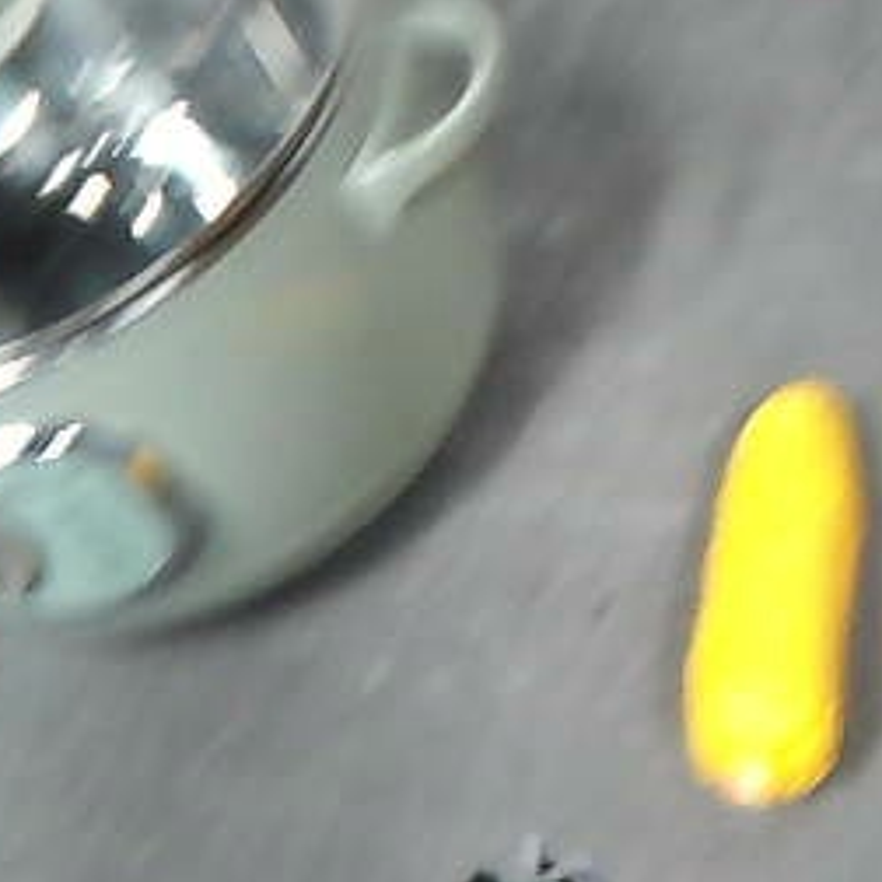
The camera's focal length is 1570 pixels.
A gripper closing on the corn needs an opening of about 4 centimetres.
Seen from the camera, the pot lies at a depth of 41 centimetres.
